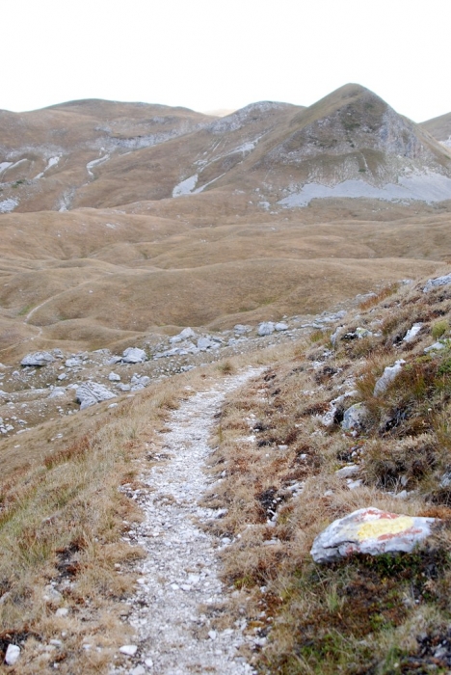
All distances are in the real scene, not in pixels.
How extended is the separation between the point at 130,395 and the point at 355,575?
20521mm

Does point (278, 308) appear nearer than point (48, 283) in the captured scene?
Yes

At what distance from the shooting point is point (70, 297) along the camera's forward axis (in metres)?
58.3

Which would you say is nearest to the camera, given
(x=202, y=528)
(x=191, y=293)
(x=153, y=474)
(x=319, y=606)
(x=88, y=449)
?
(x=319, y=606)

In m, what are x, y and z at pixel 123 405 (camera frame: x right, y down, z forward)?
(-4.55, 3.04, 21.25)

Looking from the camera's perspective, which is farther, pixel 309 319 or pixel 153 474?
pixel 309 319

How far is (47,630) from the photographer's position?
19.9 ft

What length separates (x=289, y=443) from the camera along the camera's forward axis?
37.2ft

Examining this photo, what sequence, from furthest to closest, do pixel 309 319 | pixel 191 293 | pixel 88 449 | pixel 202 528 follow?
pixel 191 293, pixel 309 319, pixel 88 449, pixel 202 528

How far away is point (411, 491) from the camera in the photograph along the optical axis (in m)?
7.27

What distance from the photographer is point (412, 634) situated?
4.75 m

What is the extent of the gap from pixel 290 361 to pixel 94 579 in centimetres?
1484

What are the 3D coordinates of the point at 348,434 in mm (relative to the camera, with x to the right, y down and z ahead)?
(2628, 2071, 10148)

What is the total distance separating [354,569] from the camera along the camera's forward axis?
19.5 feet

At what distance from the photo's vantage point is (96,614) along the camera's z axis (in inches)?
250

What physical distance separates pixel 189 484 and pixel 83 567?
360 cm

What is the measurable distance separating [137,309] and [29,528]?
46.6m

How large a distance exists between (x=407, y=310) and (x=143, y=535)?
10.9 meters

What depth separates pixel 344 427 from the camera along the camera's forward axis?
10461mm

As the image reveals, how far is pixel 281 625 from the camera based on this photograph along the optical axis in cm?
575

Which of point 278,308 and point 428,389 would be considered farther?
point 278,308

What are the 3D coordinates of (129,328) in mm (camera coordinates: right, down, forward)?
(-10275, -981, 50844)

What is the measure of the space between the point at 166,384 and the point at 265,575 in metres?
15.9
